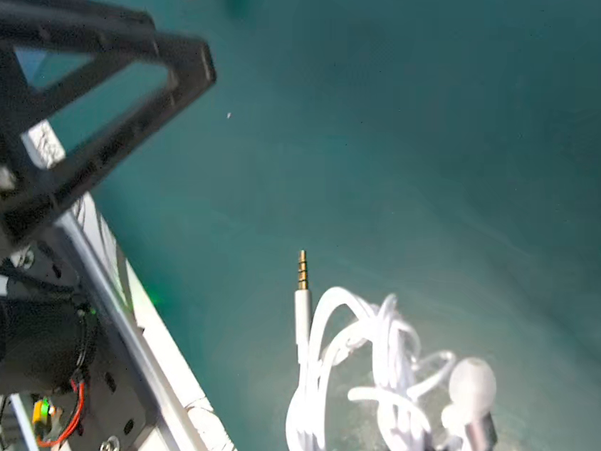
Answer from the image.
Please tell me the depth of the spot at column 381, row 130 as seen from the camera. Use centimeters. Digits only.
29.9

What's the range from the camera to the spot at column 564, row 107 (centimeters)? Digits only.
23.7

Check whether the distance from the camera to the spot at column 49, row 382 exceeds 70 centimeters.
no

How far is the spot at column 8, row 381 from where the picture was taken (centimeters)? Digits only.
35.9

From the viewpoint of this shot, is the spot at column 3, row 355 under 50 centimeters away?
yes

